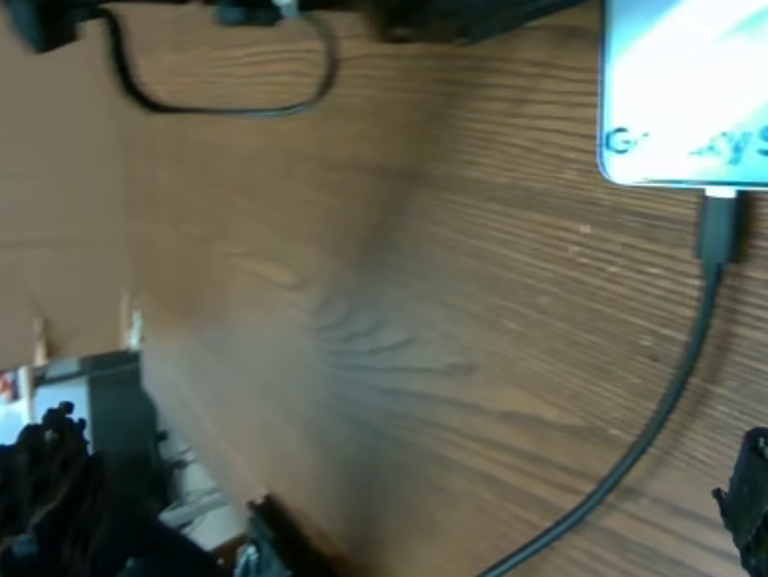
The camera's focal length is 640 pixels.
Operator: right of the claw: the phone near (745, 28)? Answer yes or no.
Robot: Yes.
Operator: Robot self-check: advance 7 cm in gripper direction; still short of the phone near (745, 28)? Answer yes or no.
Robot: Yes.
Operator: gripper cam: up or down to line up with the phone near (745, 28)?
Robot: Up, toward the phone near (745, 28).
